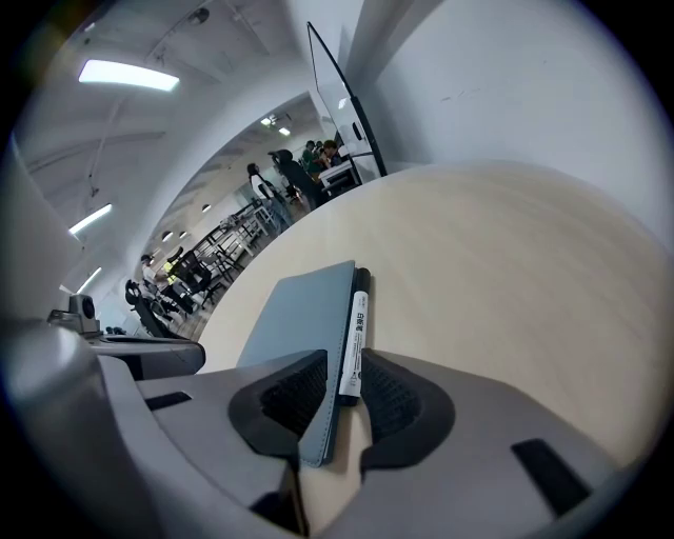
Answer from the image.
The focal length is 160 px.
**Distance between the spot at pixel (231, 239) and the spot at pixel (206, 280) please
Options: 366.5 cm | 193.4 cm**
193.4 cm

**How far away from the viewer does the spot at pixel (238, 357) sit?
Options: 42.5 cm | 90.5 cm | 19.9 cm | 193.1 cm**
19.9 cm

**Please give distance of the spot at pixel (238, 357) from the spot at pixel (280, 240).
Options: 41.6 cm | 69.5 cm**
41.6 cm

**The spot at pixel (249, 266) — depth?
Options: 49.7 cm | 81.6 cm**
49.7 cm

**camera to the spot at pixel (231, 239) distance pls
Options: 1675.5 cm | 396.6 cm | 815.2 cm**
396.6 cm

**What's the as-the-crow-flies distance from the spot at pixel (249, 266) to the spot at pixel (412, 237)?
Options: 84.3 cm | 29.7 cm | 50.0 cm**
50.0 cm

**What's the depth to the spot at pixel (280, 240)?
Options: 53.5 cm | 117.3 cm**
53.5 cm

